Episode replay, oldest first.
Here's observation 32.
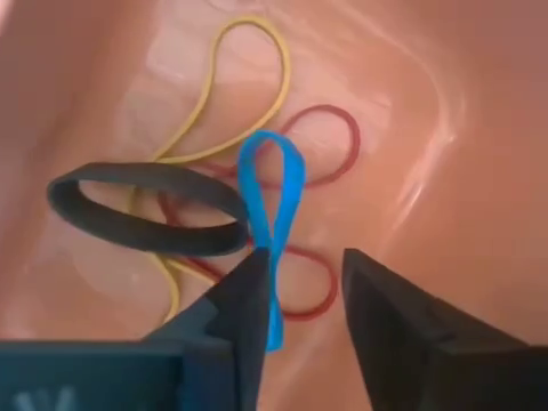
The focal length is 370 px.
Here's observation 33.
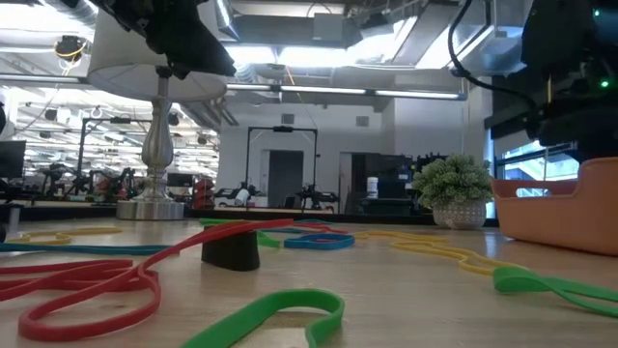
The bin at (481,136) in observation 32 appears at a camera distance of 12.5 centimeters.
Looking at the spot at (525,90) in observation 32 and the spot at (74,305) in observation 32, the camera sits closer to the spot at (525,90) in observation 32.
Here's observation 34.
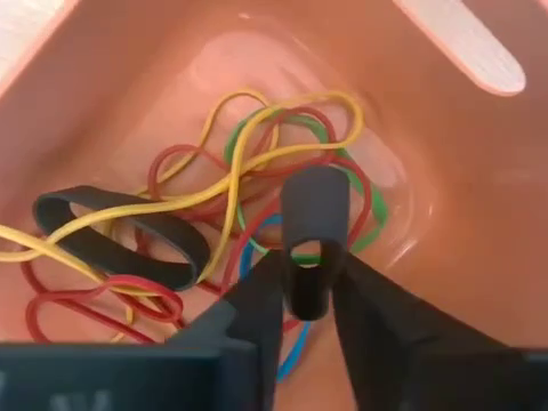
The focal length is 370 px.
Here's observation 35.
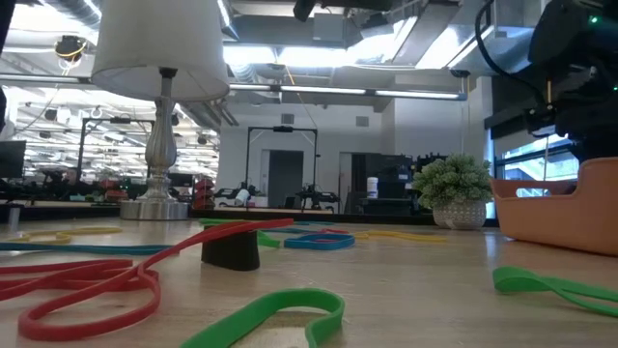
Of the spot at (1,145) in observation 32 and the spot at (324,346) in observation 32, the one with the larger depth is the spot at (324,346) in observation 32.
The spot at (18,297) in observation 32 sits 13.6 centimeters from the camera.
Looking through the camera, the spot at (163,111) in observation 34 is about 13.9 centimeters away.
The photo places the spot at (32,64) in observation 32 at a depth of 8.8 centimeters.
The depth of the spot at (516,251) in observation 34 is 10.1 centimeters.
